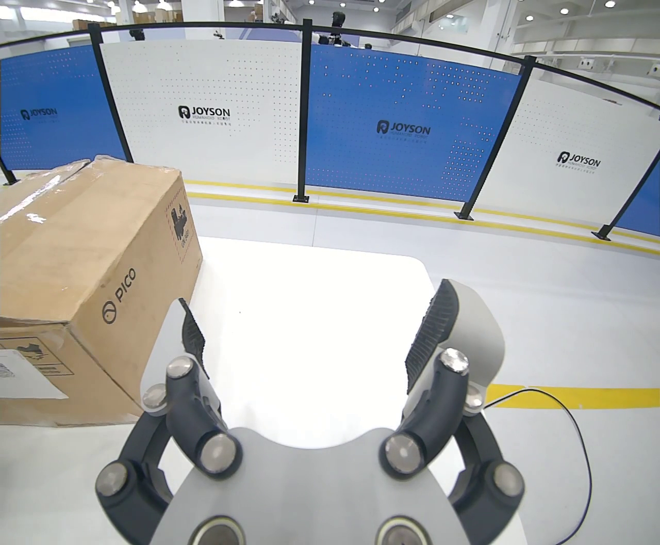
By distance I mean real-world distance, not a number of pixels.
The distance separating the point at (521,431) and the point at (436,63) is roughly 210 centimetres.
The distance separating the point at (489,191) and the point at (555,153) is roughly 56 centimetres.
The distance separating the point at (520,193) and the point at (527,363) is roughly 176 centimetres.
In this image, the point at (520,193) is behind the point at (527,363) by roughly 108 centimetres.
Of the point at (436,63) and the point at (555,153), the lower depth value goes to the point at (436,63).
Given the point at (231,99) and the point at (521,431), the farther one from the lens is the point at (231,99).
